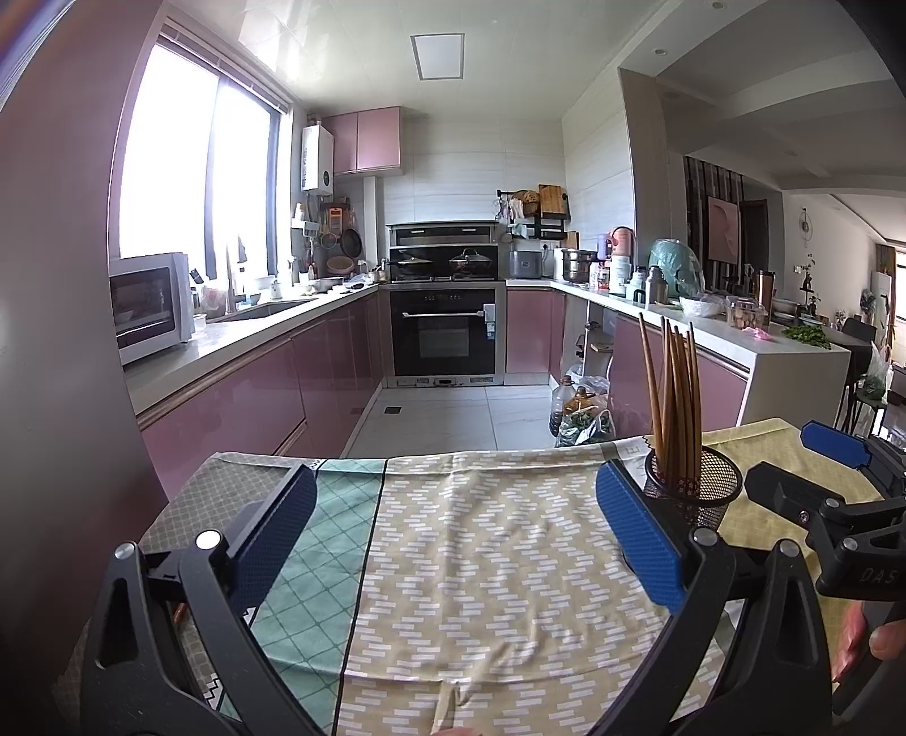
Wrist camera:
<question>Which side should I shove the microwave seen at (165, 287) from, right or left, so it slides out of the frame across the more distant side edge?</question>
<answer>left</answer>
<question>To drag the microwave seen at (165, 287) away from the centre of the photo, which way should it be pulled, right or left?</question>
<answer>left</answer>
